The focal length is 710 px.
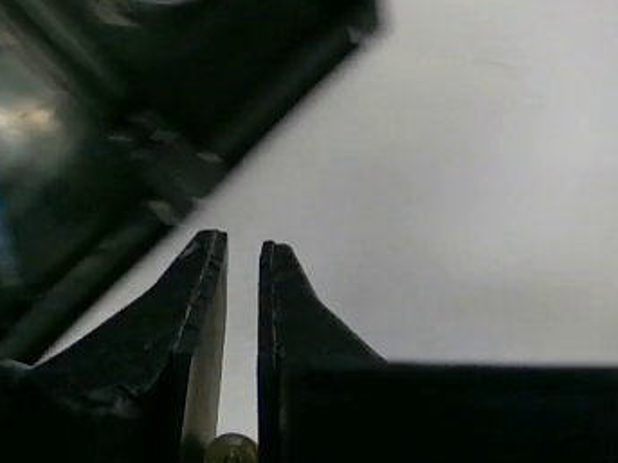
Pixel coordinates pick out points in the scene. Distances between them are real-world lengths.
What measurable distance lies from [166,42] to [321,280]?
0.472 ft

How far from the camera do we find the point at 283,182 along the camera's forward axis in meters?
0.359

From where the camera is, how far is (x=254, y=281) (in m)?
0.115

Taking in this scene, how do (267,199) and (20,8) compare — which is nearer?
(20,8)

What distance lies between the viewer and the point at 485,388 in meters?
0.035

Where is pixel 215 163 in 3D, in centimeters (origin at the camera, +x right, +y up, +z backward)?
(-4.0, 3.0, -30.2)

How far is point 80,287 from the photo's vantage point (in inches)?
11.65

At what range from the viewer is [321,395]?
34mm

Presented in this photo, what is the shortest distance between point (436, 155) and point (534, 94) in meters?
0.068

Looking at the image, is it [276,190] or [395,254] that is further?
[395,254]

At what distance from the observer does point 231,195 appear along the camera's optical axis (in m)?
0.352

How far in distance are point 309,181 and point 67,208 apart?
0.120 meters

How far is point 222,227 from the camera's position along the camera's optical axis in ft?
1.159

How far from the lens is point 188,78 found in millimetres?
336

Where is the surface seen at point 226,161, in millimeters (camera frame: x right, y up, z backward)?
(-37, 31, -309)

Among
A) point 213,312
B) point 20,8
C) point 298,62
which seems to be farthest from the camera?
point 298,62

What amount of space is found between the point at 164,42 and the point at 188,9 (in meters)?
0.019

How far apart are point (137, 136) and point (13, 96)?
91 mm

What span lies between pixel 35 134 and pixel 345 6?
6.08 inches

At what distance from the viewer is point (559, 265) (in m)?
0.416

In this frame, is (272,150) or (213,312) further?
(272,150)

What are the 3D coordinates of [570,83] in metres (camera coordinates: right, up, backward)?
(0.147, 0.084, -0.401)

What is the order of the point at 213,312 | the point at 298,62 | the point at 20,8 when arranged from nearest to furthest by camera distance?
the point at 213,312, the point at 20,8, the point at 298,62
